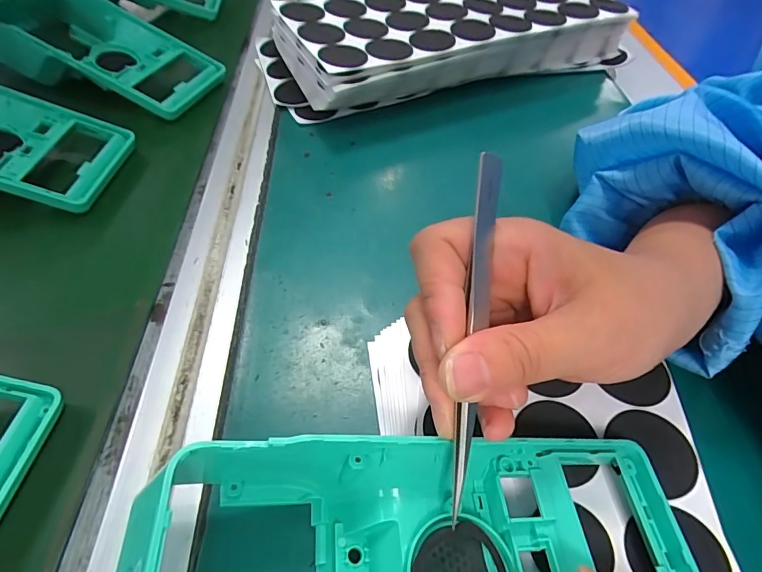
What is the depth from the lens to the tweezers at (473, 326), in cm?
14.8
